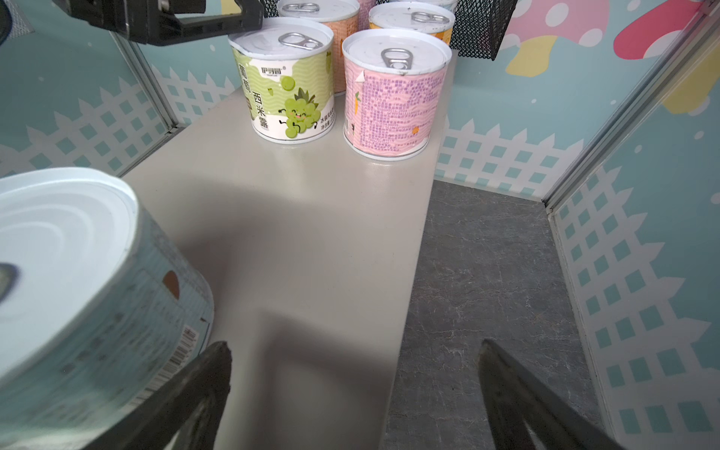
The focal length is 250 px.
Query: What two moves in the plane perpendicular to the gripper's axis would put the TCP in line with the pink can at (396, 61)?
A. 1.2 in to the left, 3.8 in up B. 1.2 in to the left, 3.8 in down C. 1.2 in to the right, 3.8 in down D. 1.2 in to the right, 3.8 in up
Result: D
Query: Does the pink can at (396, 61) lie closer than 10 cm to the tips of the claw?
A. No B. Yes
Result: A
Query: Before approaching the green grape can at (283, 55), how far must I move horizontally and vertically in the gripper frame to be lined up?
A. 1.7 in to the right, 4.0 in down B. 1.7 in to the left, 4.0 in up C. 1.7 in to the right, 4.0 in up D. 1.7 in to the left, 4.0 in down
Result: B
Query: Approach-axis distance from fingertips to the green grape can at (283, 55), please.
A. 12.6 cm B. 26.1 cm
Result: A
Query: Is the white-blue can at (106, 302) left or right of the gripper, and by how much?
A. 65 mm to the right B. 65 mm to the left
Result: B
